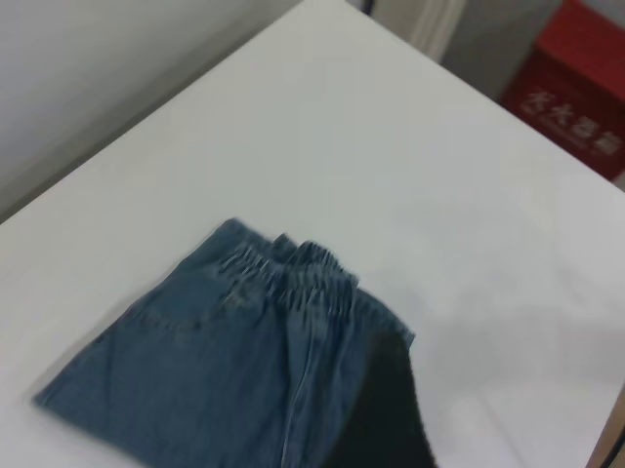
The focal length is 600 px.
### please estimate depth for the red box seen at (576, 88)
144.6 centimetres

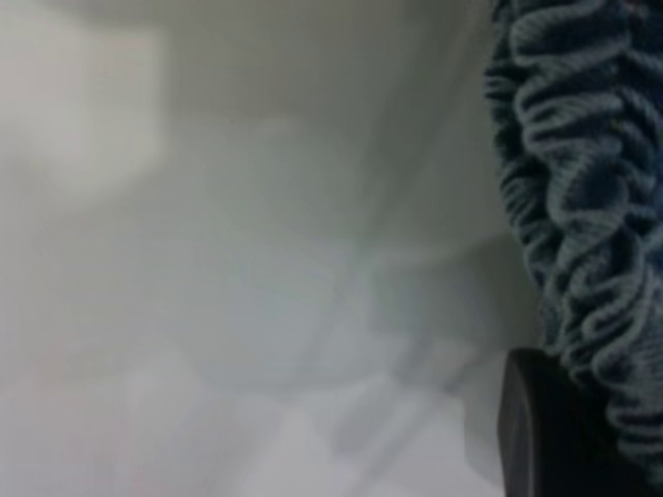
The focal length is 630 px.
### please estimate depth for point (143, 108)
14.6 centimetres

